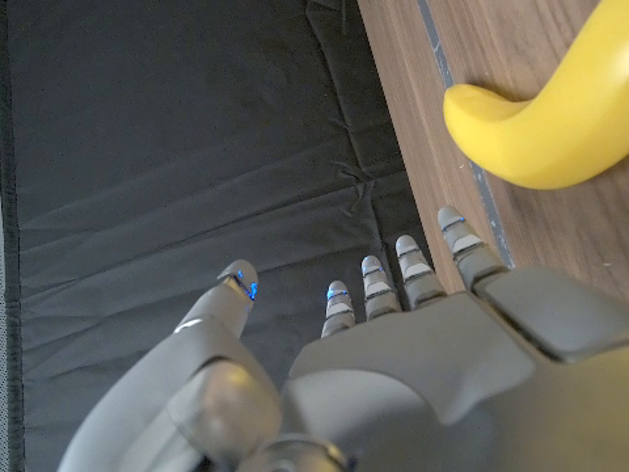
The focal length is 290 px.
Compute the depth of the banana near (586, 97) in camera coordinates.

The banana near (586, 97) has a depth from the camera of 0.088 m.

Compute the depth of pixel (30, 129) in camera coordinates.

Pixel (30, 129) has a depth from the camera of 0.727 m.

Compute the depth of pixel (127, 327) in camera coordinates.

Pixel (127, 327) has a depth from the camera of 0.592 m.

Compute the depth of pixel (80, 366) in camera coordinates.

Pixel (80, 366) has a depth from the camera of 0.595 m.

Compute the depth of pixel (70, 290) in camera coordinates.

Pixel (70, 290) has a depth from the camera of 0.630 m.

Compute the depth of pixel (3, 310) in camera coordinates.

Pixel (3, 310) has a depth from the camera of 0.642 m.

